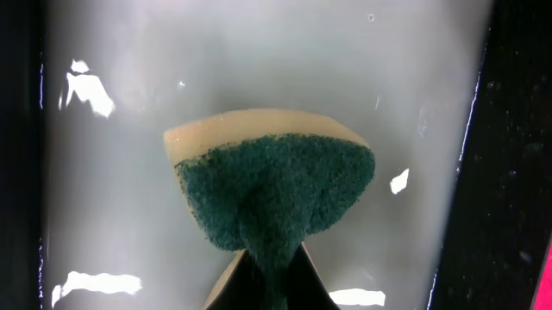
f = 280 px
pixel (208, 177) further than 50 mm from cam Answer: Yes.
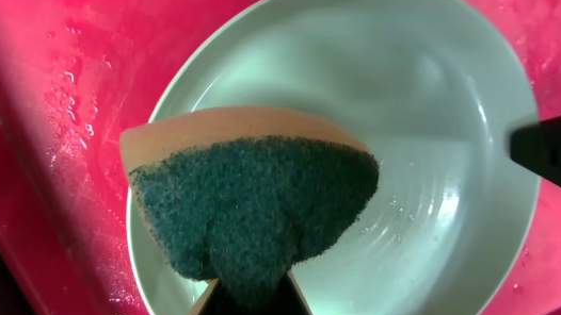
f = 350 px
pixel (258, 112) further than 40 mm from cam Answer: Yes.
